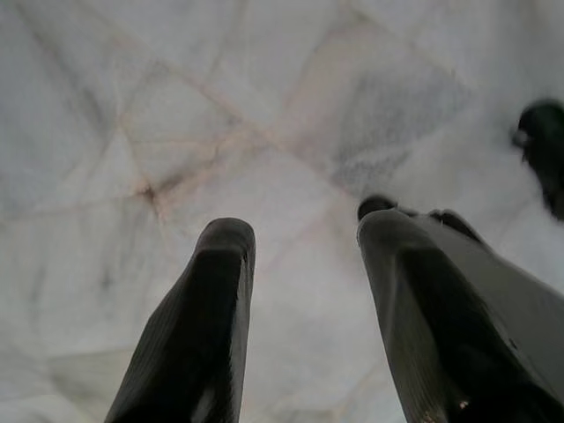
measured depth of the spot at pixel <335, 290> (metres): 0.665
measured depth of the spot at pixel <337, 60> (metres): 0.595
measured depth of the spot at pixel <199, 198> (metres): 0.673
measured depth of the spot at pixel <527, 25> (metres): 0.546
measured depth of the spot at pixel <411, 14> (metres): 0.567
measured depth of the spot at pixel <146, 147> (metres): 0.673
